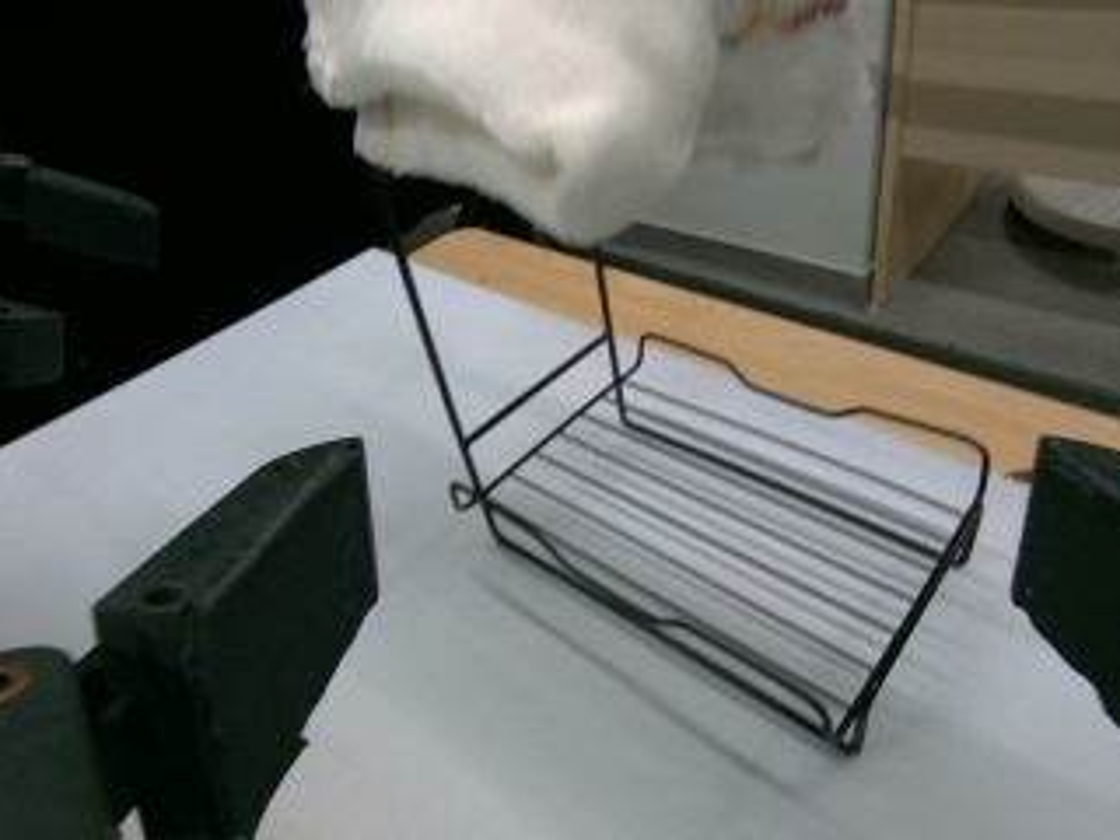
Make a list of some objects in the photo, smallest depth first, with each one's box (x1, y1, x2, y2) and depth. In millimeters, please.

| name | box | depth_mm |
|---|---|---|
| white towel | [696, 0, 875, 164] | 163 |
| black wire rack | [378, 172, 990, 752] | 349 |

